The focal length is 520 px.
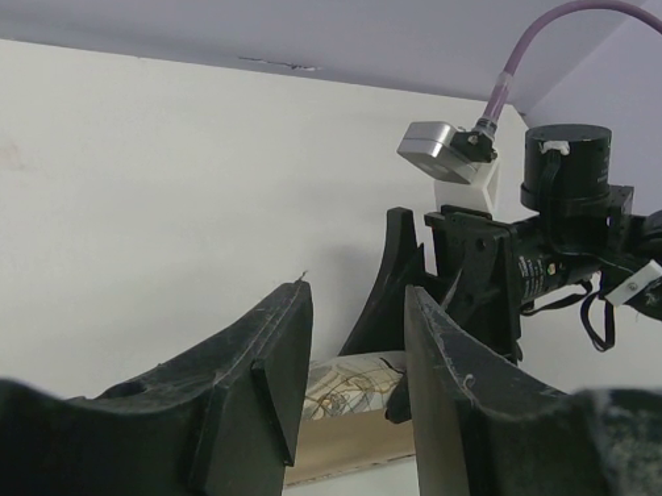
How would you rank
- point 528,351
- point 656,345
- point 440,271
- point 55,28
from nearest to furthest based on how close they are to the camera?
1. point 440,271
2. point 55,28
3. point 528,351
4. point 656,345

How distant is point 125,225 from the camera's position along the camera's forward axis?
1.224ft

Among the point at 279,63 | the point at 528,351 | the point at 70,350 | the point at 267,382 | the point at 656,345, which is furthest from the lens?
the point at 656,345

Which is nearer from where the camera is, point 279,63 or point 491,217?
point 491,217

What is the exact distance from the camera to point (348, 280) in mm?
447

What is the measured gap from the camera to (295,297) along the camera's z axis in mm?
127

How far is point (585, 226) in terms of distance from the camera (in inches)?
12.70

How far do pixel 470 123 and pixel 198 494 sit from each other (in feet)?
2.371

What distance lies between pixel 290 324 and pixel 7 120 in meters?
0.355

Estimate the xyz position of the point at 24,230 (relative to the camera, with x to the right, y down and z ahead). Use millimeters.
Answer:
(-192, -11, 337)

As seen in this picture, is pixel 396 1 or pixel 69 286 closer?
pixel 69 286

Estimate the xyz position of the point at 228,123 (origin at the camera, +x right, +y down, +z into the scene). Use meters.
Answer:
(-0.093, -0.115, 0.479)

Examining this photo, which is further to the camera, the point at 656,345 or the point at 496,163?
the point at 656,345

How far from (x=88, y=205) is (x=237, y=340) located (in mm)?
311

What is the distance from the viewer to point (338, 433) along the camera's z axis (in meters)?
0.326

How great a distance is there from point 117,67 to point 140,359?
262 mm

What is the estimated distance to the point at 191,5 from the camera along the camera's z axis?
1.529 feet

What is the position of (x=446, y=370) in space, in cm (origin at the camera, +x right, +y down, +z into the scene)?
(1.9, 2.0, 8.3)

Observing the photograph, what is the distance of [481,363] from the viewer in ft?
0.280

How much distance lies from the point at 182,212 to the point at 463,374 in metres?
0.351

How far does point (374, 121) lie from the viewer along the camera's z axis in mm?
600

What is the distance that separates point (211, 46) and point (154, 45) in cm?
5.4

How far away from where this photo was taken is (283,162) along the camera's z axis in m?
0.489
